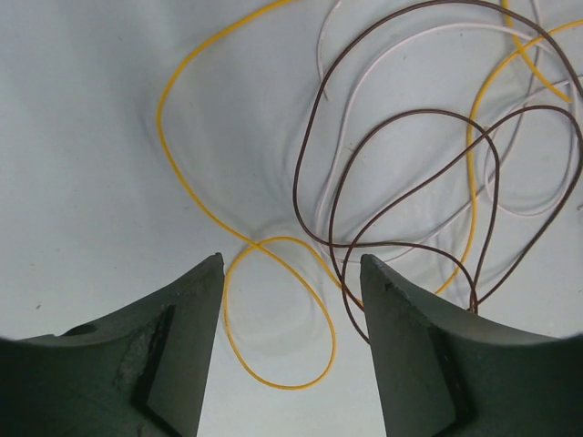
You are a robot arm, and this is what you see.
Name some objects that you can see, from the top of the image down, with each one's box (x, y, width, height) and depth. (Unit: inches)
1. yellow cable: [501, 0, 70, 103], 6.6 in
2. yellow cable: [466, 20, 117, 166], 6.8 in

